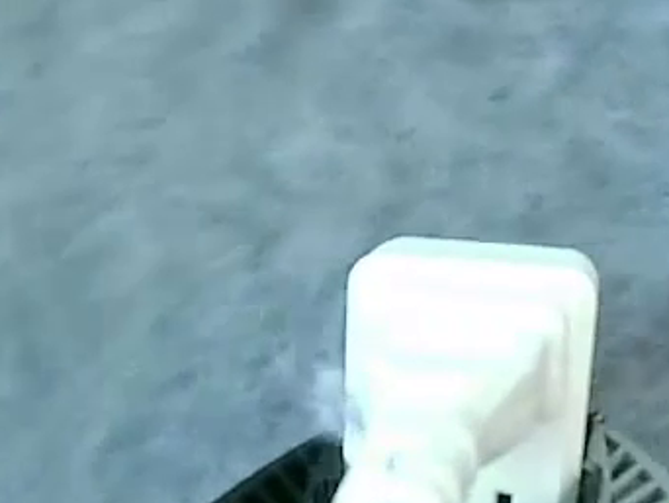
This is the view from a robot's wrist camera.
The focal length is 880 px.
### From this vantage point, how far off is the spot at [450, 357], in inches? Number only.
4.5

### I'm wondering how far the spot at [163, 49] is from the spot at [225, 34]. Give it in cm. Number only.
1.3

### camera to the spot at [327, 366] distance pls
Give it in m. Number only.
0.157

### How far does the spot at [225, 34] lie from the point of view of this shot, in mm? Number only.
162

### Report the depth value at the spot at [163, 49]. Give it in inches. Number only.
6.6

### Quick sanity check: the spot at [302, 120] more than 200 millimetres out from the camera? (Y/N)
N

